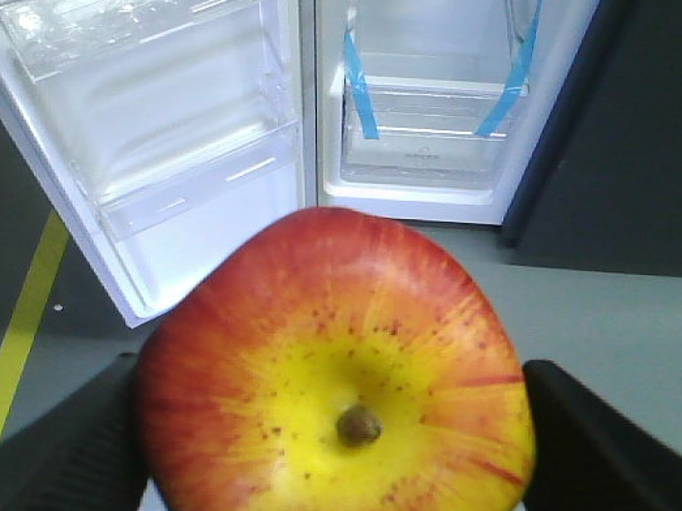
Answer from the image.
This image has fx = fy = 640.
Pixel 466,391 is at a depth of 0.093 meters.
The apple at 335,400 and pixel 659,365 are 1.246 meters apart.
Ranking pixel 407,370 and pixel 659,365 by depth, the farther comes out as pixel 659,365.
